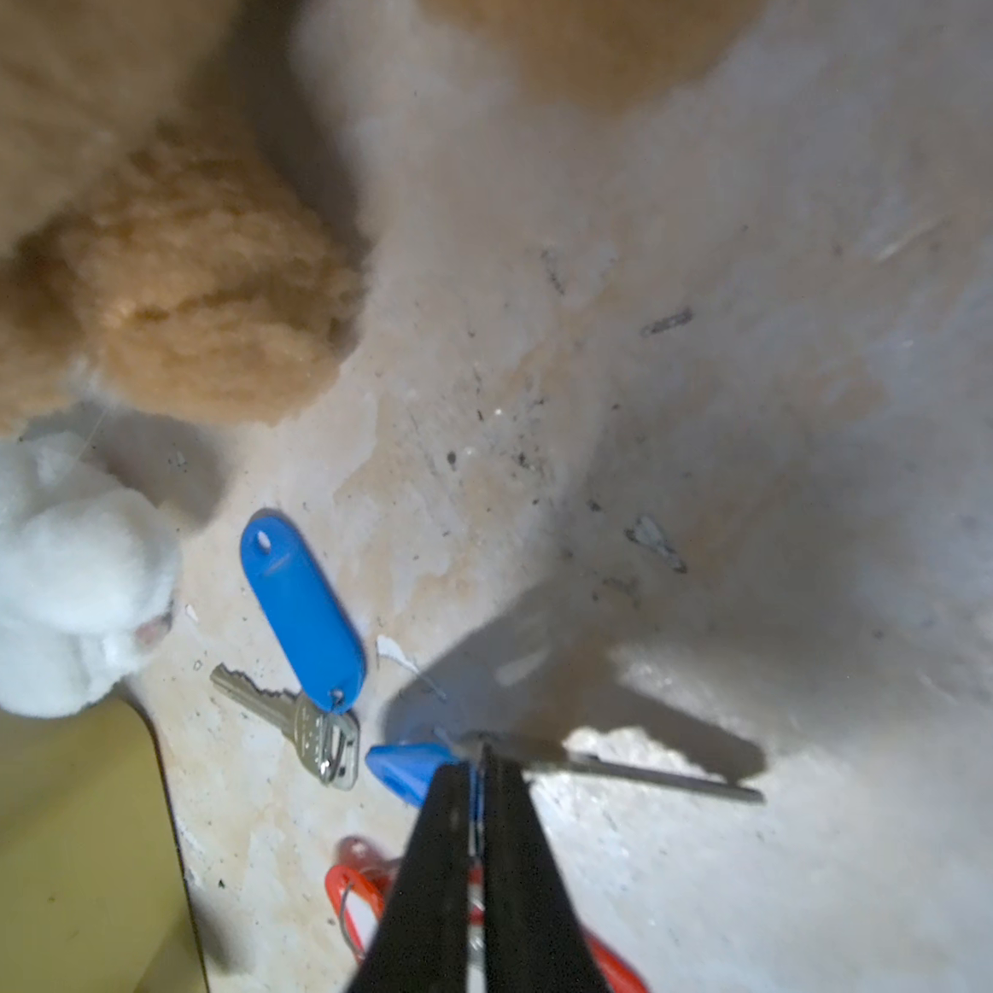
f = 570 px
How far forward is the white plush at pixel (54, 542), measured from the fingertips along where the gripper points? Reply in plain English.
The remaining forward travel before the fingers are even with the white plush at pixel (54, 542) is 4.3 cm.

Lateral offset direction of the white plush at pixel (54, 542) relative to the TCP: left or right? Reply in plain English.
To reach the white plush at pixel (54, 542), the hand has to go left.

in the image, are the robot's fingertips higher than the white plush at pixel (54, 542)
No.

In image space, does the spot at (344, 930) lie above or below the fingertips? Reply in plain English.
The spot at (344, 930) appears below the fingertips in the image.

